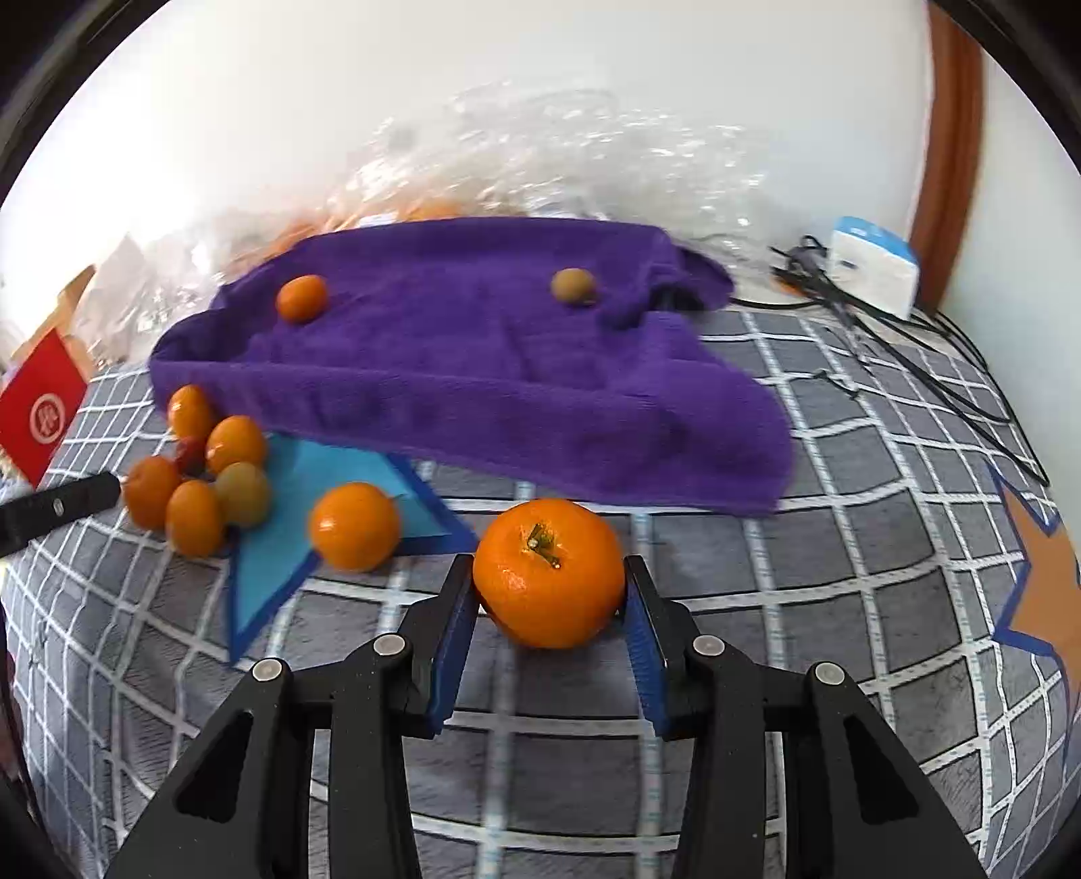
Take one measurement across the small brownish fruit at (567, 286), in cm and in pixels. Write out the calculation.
Actual span ≈ 2.7 cm
Edges: (550, 286), (596, 286)
Apparent span = 596 - 550 = 46 px
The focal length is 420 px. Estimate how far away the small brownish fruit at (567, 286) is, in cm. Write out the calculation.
Depth = focal length × actual span / apparent span = 420 × 2.7 / 46 = 24.7 cm
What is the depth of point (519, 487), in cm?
15.8
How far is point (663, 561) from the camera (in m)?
0.13
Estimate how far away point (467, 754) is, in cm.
9.4
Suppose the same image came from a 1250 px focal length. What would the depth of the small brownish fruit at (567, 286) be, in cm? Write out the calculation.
Depth = focal length × actual span / apparent span = 1250 × 2.7 / 46 = 73.4 cm
